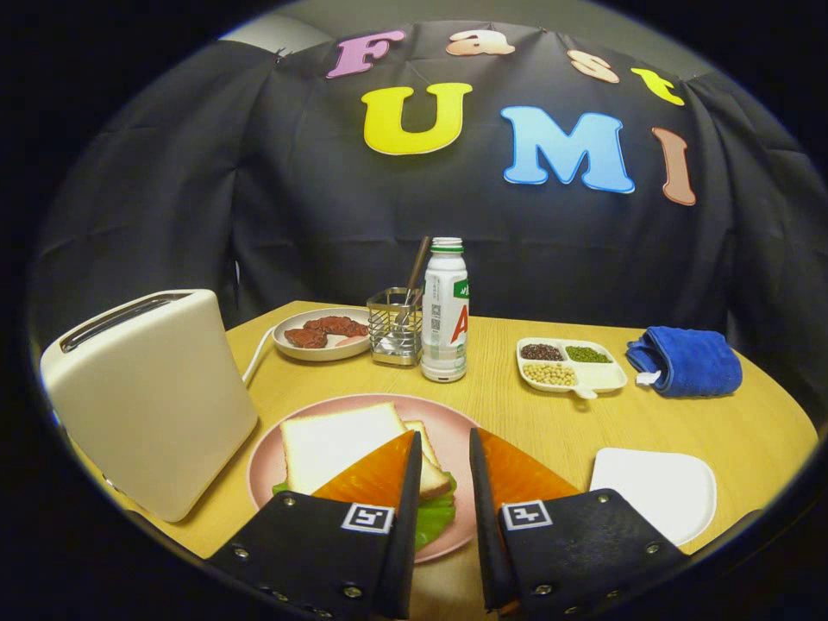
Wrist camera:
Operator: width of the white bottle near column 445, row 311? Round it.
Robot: 6 centimetres
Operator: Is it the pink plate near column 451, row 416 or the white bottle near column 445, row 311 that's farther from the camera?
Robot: the white bottle
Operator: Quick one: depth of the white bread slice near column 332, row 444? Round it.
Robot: 15 centimetres
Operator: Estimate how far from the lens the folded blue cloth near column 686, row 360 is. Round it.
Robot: 30 centimetres
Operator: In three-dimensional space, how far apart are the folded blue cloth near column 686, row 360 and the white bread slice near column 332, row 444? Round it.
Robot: 44 centimetres
